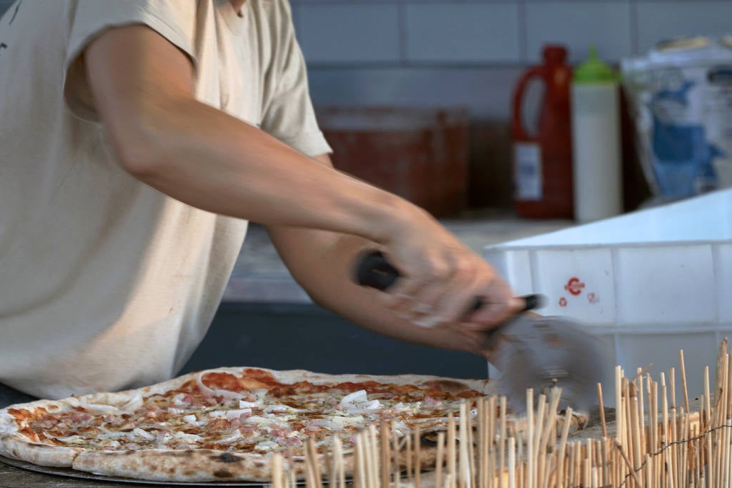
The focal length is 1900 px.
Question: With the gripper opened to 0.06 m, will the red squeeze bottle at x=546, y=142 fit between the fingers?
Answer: nope

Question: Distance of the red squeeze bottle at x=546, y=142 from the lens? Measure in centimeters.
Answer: 277.8 cm

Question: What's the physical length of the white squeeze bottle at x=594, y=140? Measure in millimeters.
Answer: 248 mm

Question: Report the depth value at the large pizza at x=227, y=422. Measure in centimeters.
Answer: 151.8 cm

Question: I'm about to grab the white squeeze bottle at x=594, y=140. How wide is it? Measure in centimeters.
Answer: 7.0 cm

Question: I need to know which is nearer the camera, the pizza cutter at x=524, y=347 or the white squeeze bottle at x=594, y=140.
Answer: the pizza cutter

